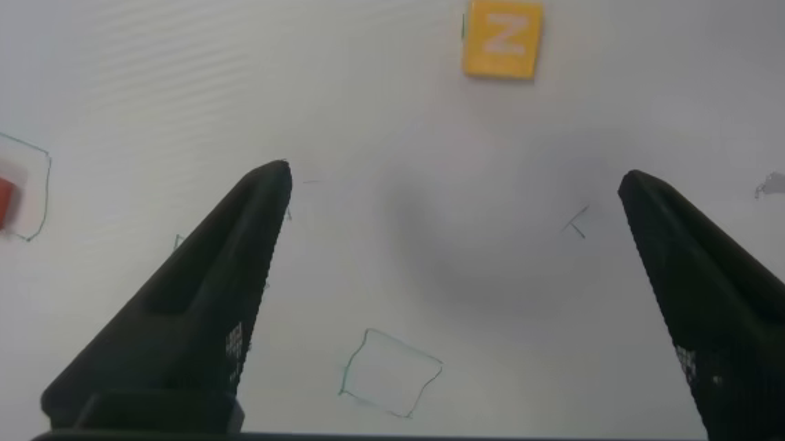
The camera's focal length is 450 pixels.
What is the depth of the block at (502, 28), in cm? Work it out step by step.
True span ~ 3.0 cm
Endpoints: (499, 76), (505, 0)
Span in pixels = sqrt((505 - 499)**2 + (76 - 0)**2) = 76 px
Depth = focal length * true span / span in pixels = 450 * 3.0 / 76 = 17.8 cm
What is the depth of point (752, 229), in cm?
23.4
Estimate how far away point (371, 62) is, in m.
0.201
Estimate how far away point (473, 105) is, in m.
0.209
